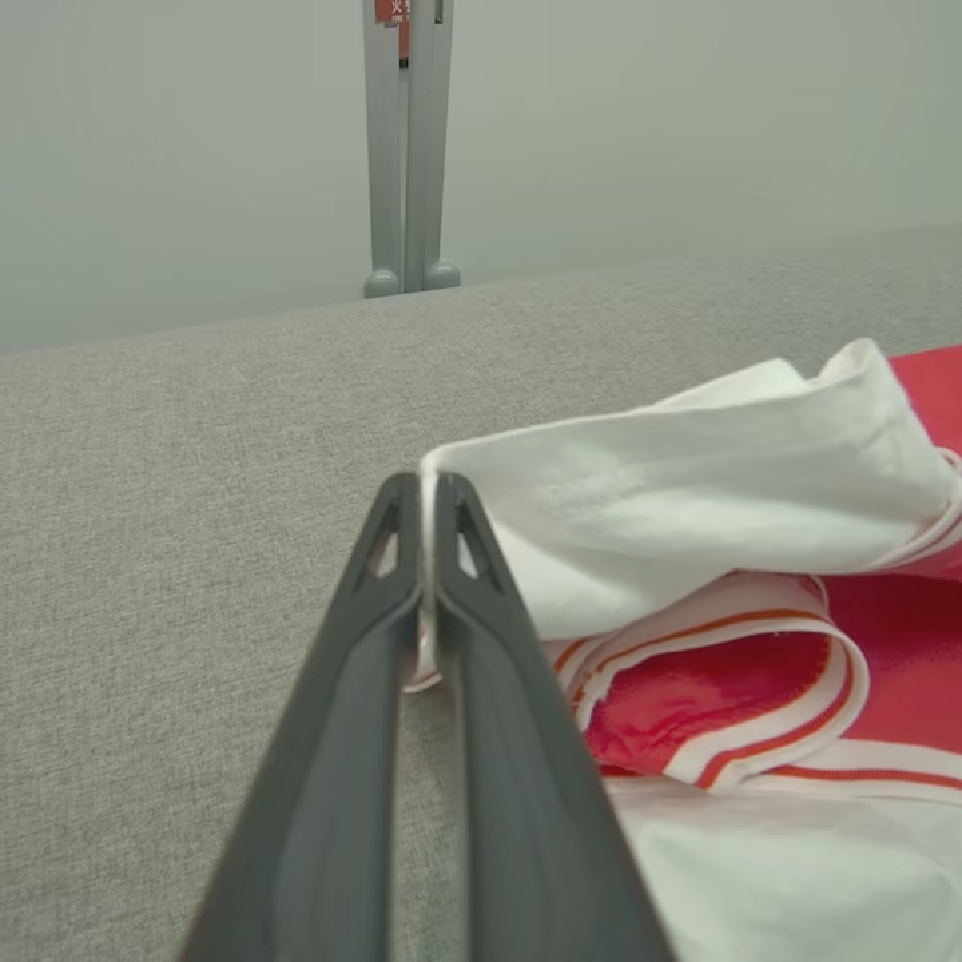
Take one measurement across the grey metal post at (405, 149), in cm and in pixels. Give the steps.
Physical size ≈ 7.7 cm
Edges: (368, 149), (446, 149)
Size in pixels = 446 - 368 = 78 px
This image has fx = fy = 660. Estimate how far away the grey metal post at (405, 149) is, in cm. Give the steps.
Depth = focal length · physical size / size in pixels = 660 · 7.7 / 78 = 65.2 cm
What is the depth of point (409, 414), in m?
0.308
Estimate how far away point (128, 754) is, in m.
0.194
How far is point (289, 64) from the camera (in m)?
0.552
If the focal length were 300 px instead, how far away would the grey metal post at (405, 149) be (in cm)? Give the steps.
Depth = focal length · physical size / size in pixels = 300 · 7.7 / 78 = 29.6 cm
